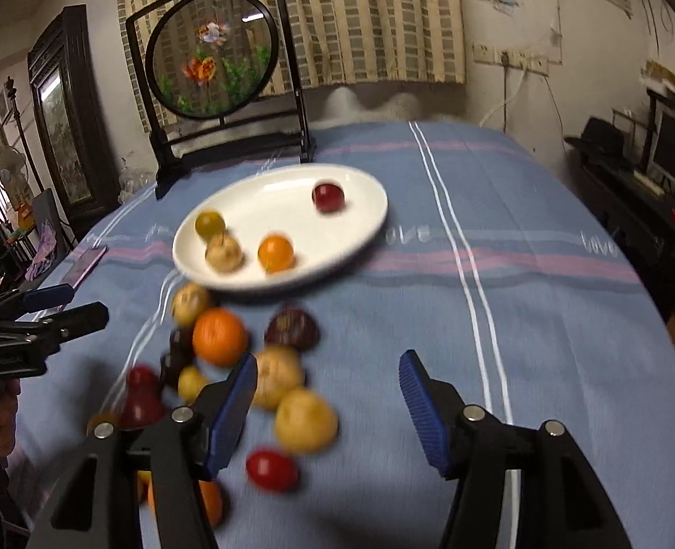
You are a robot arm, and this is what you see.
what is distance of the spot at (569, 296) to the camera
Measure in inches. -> About 7.8 inches from the camera.
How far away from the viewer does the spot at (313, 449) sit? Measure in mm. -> Close to 141 millimeters.
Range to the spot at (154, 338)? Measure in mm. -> Roughly 240 millimeters from the viewpoint.
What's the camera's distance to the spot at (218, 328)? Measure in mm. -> Somewhere near 201 millimeters.
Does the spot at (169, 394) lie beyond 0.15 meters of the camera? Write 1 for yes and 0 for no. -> 1
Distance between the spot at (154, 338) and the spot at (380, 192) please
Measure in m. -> The distance is about 0.286 meters.
